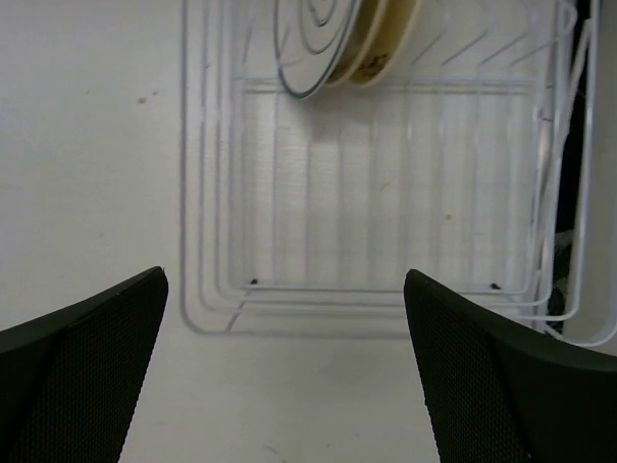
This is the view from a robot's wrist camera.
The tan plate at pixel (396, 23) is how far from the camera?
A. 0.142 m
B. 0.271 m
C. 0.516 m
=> B
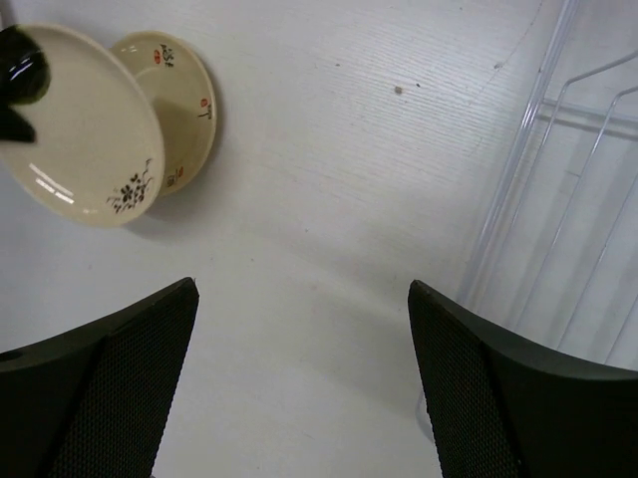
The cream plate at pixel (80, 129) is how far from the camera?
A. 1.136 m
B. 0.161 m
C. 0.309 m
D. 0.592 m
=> C
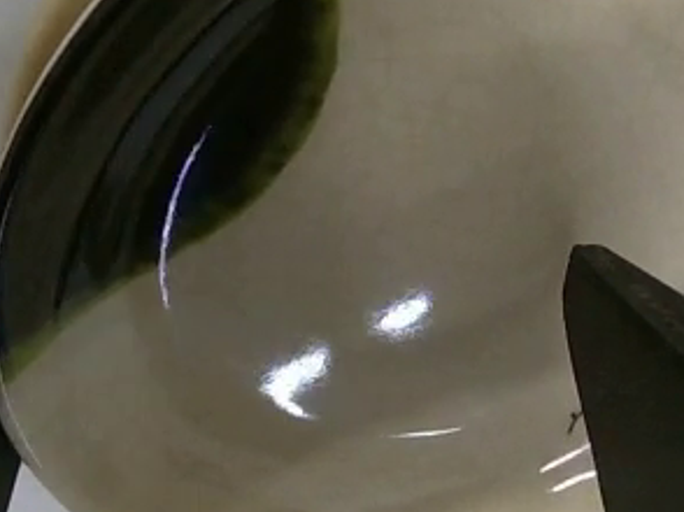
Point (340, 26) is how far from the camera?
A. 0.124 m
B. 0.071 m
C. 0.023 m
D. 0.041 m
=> A
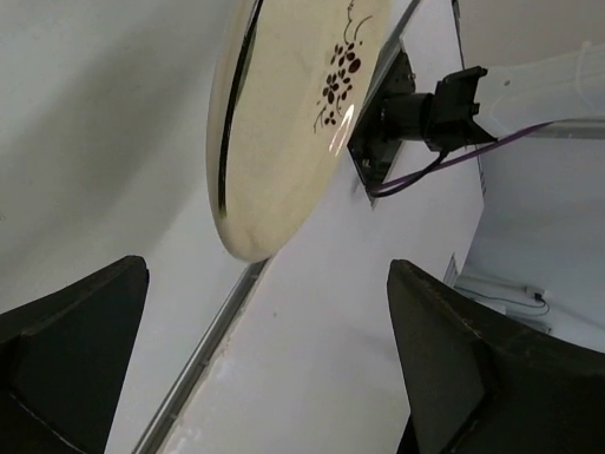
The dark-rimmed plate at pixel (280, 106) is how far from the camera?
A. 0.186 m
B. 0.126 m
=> A
